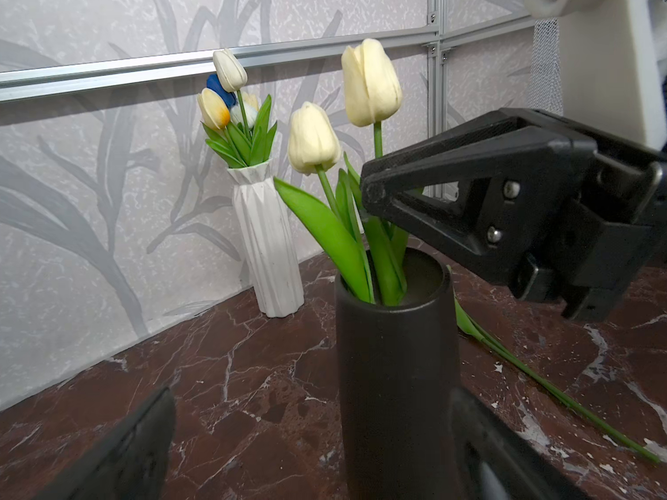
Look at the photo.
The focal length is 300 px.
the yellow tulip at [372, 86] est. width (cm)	3.0
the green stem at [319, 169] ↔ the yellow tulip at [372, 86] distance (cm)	5.4
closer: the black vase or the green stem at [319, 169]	black vase
